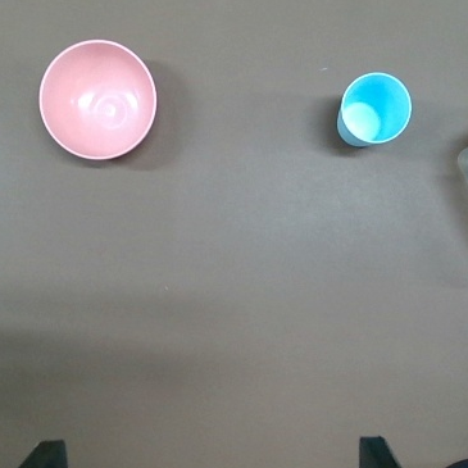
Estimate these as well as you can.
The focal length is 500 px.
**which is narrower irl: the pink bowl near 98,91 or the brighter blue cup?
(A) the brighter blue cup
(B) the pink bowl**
A

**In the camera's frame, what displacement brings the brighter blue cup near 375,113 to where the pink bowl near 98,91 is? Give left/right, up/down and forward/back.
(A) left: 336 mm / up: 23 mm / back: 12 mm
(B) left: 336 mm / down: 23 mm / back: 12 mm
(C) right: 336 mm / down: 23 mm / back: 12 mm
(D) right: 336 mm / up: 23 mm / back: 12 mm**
A

